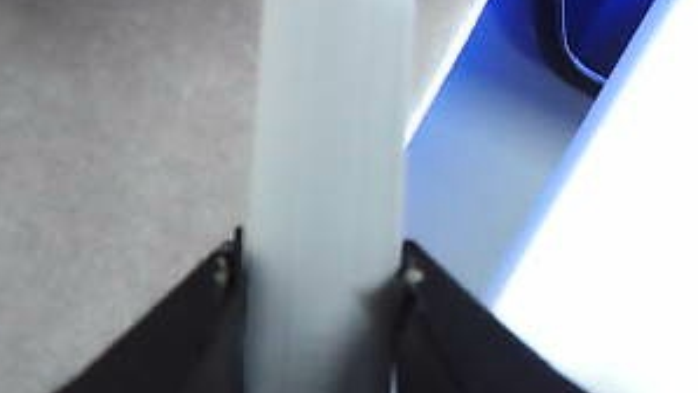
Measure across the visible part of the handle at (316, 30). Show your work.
True size ≈ 1.7 cm
Endpoints: (263, 27), (413, 38)
Size in pixels = √((413 − 263)² + (38 − 27)²) = 150 px
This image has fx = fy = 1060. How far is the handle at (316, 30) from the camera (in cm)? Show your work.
Distance = focal length × true size ÷ size in pixels = 1060 × 1.7 ÷ 150 = 12.0 cm
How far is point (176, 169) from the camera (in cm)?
26.6
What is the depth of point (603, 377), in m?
0.267
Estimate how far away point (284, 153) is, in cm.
11.6
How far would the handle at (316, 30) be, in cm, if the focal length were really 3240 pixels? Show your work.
Distance = focal length × true size ÷ size in pixels = 3240 × 1.7 ÷ 150 = 36.7 cm
